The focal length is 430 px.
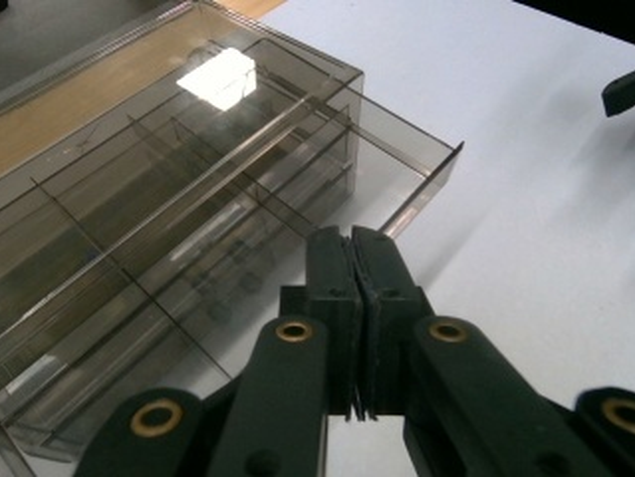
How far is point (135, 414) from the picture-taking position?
5.7 centimetres

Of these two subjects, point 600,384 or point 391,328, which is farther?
point 600,384

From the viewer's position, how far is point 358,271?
0.093 metres

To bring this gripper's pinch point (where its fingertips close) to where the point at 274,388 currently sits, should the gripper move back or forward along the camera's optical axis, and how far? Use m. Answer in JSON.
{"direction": "back", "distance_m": 0.054}

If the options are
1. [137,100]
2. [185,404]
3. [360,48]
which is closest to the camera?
[185,404]

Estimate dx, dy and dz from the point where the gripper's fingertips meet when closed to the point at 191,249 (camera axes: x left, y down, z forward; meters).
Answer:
(0.064, -0.002, 0.084)

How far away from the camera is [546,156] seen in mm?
334

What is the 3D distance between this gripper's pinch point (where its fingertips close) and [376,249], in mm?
18

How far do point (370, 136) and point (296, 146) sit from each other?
0.159ft

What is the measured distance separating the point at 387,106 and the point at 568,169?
0.147m

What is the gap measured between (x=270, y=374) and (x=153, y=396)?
0.017m

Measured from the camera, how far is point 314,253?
98 millimetres

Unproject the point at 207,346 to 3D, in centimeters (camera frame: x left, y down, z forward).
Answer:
(6.6, 6.4, 25.4)

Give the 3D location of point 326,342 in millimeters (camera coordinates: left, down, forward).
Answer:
(-1, 17, 70)

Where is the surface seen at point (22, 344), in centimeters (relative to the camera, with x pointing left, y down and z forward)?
(10.8, 3.9, 15.2)

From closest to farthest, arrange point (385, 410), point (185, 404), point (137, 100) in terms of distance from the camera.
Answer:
point (185, 404)
point (385, 410)
point (137, 100)

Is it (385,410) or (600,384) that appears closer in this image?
(385,410)

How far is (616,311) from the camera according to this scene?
26.5 cm

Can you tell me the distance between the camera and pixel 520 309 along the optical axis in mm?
266

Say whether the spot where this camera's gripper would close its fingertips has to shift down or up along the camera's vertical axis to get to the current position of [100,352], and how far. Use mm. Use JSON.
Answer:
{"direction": "down", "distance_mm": 43}

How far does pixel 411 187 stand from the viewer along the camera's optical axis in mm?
318

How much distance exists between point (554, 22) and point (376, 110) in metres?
0.322

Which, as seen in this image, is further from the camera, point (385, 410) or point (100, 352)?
point (100, 352)

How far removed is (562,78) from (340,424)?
1.141 ft

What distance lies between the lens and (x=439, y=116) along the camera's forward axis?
35.9 cm

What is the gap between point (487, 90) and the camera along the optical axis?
375mm

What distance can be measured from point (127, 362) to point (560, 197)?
0.300 metres
